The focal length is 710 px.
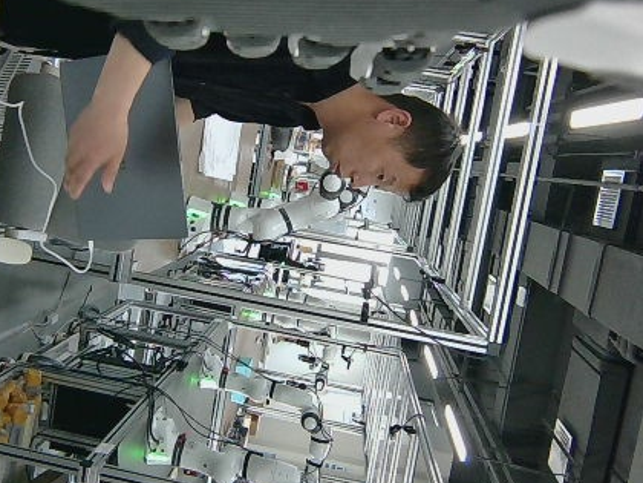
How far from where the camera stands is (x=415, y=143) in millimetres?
1180

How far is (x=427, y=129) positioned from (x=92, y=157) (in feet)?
1.788

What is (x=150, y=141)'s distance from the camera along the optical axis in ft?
3.465

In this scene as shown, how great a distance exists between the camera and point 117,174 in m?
1.011

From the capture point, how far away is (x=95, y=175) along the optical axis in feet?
3.401

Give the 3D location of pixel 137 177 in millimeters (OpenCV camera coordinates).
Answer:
(-284, -99, 1069)

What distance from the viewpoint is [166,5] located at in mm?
109

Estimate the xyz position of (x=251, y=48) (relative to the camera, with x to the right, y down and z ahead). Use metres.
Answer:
(-0.017, -0.048, 0.174)

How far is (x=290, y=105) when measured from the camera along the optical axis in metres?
1.200

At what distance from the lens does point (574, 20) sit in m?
0.103

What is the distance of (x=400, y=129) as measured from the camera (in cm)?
117.6

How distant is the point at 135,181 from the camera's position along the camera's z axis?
3.509 ft

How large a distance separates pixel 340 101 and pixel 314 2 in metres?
1.095

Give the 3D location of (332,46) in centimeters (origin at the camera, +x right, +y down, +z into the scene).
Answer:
(0.3, -4.6, 16.8)
